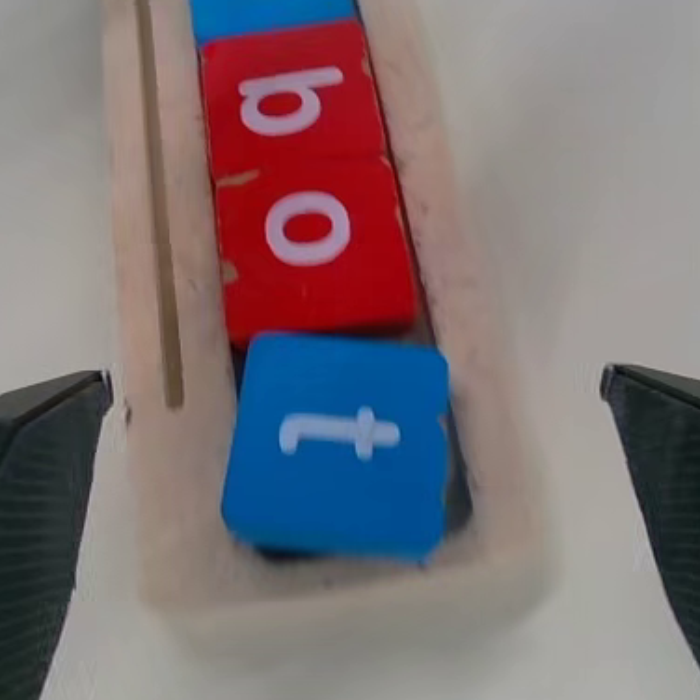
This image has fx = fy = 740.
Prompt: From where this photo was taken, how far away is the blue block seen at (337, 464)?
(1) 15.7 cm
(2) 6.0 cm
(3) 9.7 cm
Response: (3)

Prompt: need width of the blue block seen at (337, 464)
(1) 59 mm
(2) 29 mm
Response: (2)

